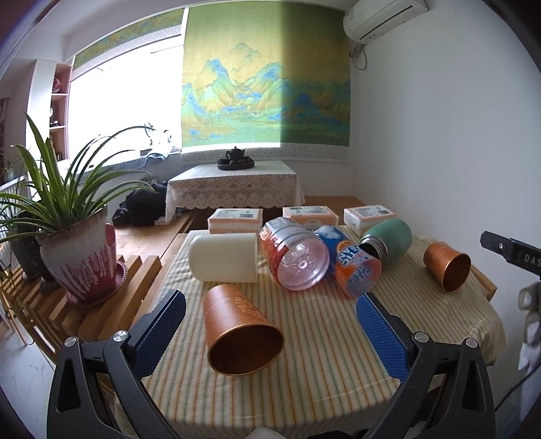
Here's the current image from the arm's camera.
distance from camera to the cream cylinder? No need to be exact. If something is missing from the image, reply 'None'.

11 in

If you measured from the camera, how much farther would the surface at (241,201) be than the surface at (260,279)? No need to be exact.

31 in

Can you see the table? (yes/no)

Yes

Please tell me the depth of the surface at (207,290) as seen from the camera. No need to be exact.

11 in

